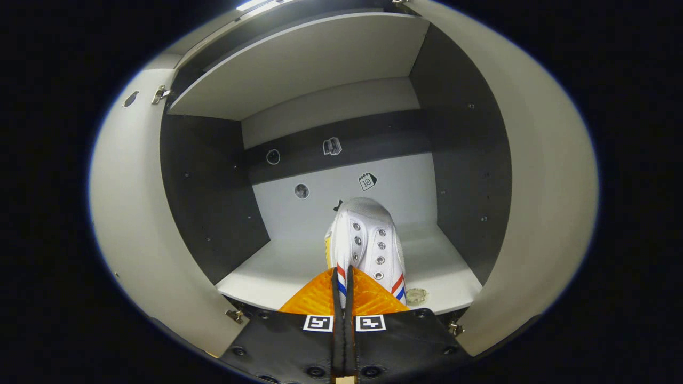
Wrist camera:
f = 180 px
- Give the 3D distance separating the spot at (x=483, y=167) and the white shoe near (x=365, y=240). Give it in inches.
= 6.7
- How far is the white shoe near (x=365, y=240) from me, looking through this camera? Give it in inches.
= 5.9
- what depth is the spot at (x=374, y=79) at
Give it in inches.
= 11.9
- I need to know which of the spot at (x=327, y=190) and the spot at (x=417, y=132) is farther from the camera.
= spot at (x=327, y=190)
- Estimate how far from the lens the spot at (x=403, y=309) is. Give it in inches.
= 2.9
